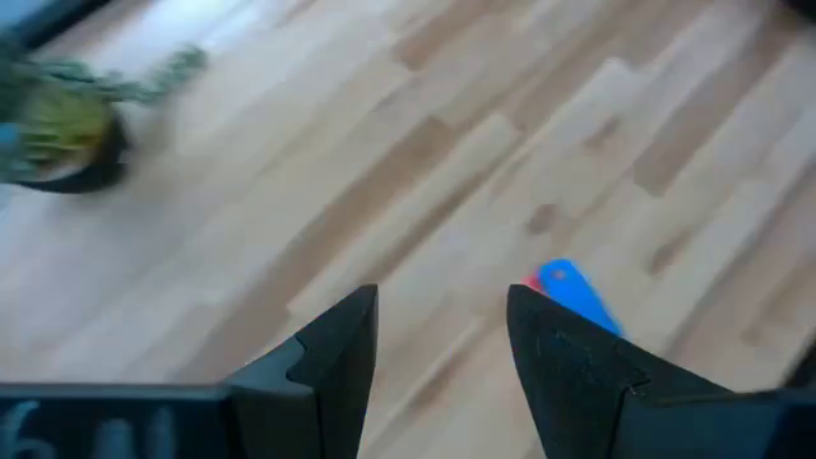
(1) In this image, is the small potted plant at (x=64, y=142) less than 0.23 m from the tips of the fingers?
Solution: no
